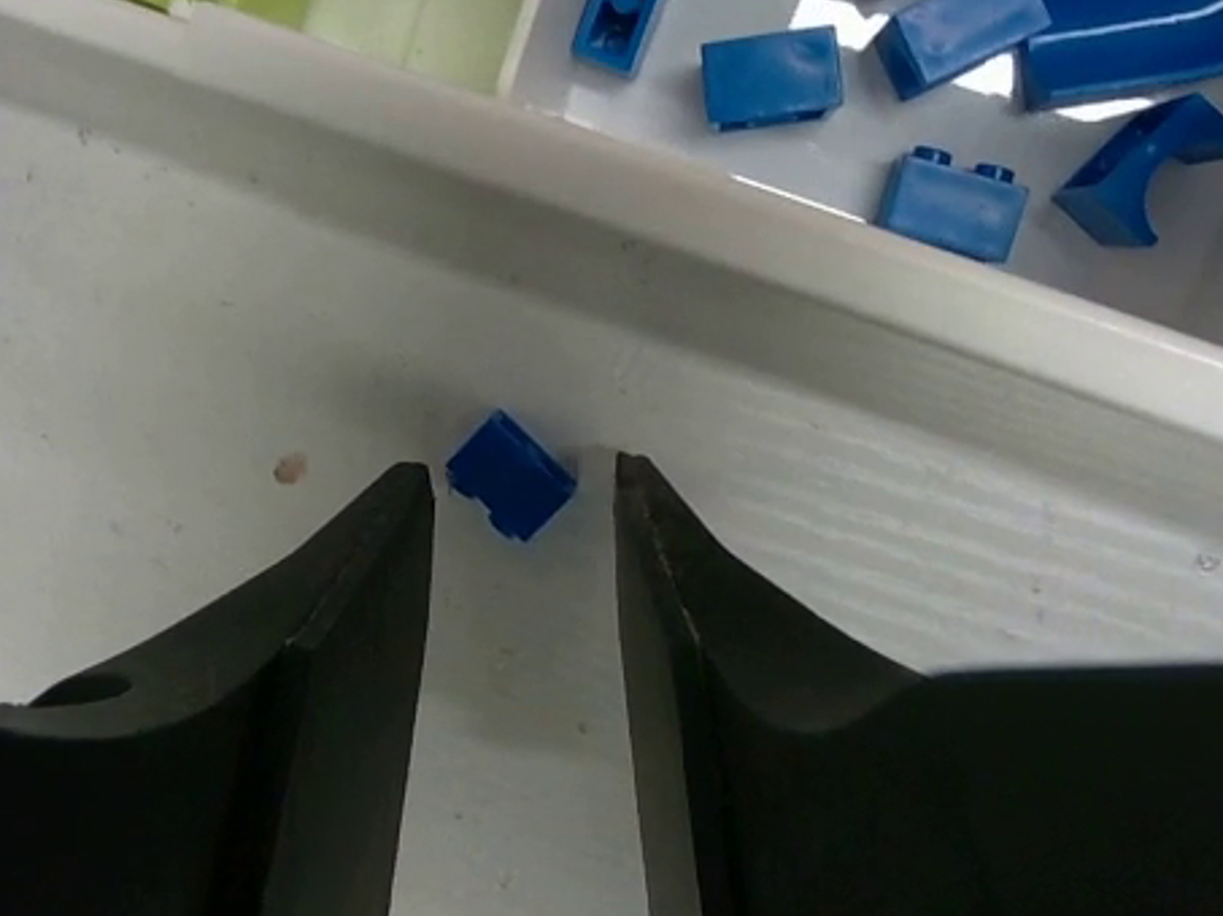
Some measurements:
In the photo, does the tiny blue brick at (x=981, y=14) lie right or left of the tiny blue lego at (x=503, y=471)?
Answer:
right
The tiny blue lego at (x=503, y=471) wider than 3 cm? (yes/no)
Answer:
no
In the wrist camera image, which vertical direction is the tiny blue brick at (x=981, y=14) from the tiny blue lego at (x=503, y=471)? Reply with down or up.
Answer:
up
